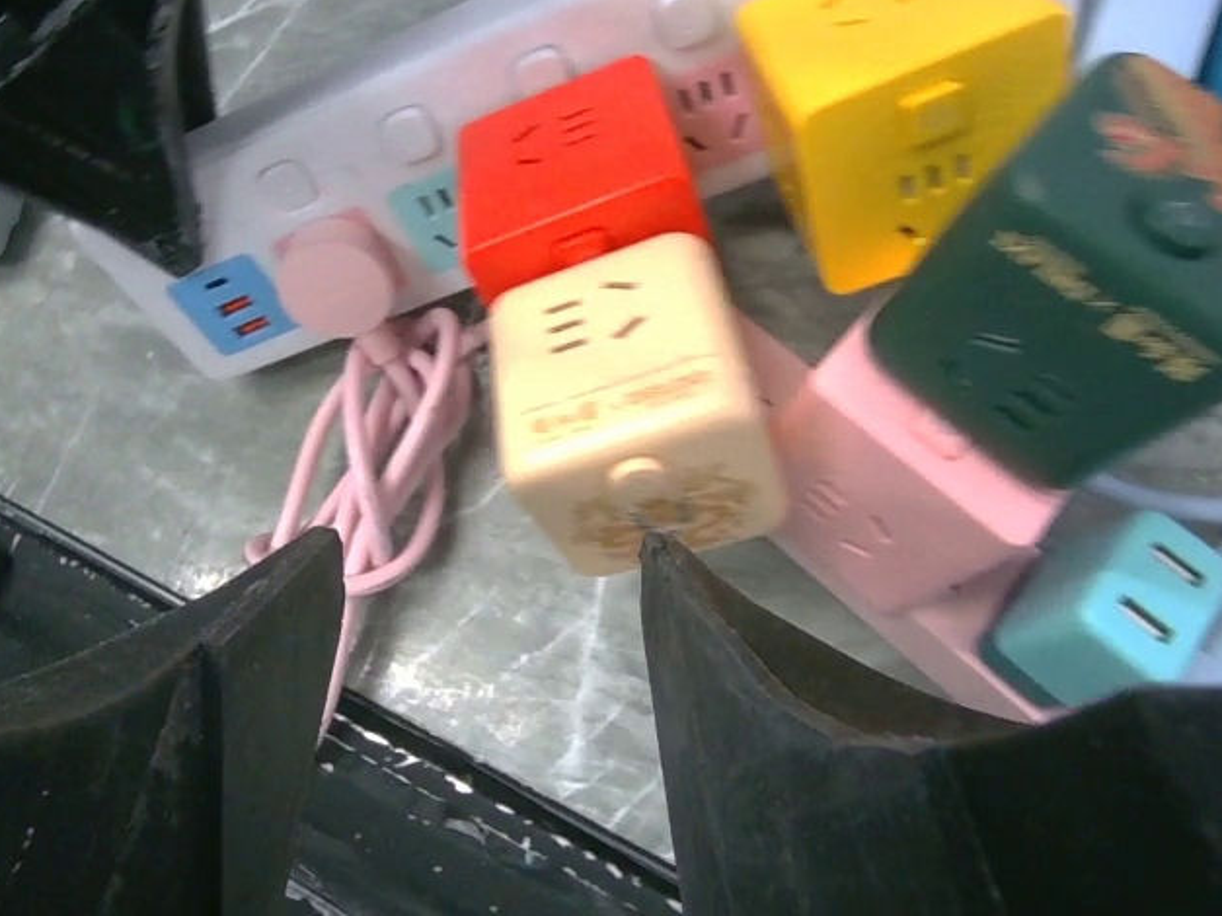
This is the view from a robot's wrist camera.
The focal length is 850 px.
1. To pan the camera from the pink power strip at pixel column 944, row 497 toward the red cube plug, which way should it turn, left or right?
Left.
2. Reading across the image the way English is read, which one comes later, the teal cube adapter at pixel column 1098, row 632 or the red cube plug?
The teal cube adapter.
